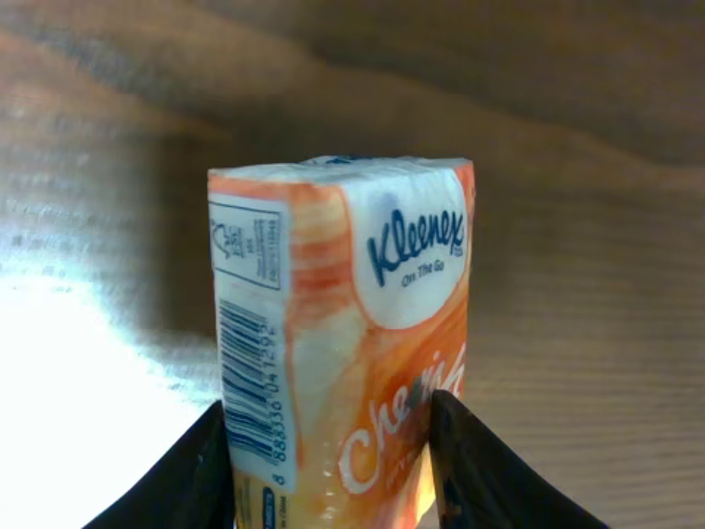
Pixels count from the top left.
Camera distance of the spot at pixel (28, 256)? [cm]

That's 9.3 cm.

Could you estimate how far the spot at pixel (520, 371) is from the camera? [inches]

Maybe 5.6 in.

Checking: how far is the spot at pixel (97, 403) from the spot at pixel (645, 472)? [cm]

~17.8 cm

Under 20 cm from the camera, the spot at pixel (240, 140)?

Yep.

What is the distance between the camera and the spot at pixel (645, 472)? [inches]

It's about 6.7 in away.

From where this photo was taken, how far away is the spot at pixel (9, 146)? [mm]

87 mm, roughly.

